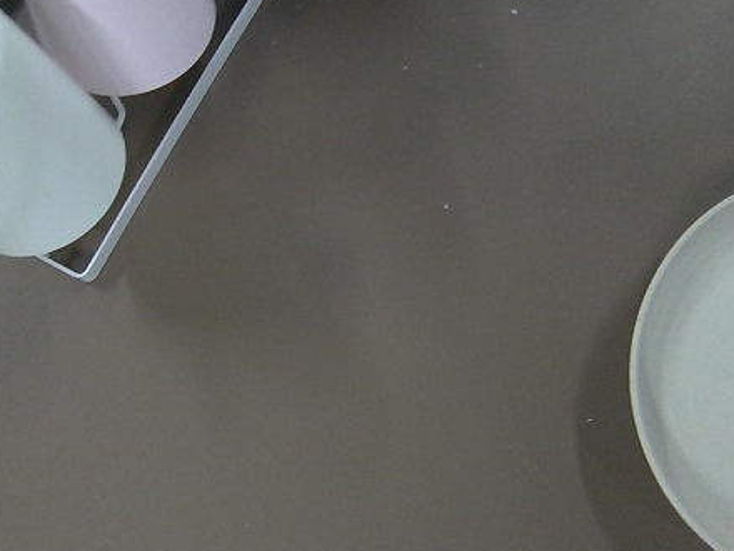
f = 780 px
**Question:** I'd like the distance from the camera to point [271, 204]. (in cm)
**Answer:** 40.5 cm.

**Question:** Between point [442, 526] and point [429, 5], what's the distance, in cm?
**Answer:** 27.1 cm.

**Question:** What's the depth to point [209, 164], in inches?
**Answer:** 16.1 in.

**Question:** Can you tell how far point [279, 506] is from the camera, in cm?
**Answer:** 37.7 cm.

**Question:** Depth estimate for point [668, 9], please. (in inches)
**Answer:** 16.8 in.

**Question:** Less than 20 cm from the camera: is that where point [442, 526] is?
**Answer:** No.

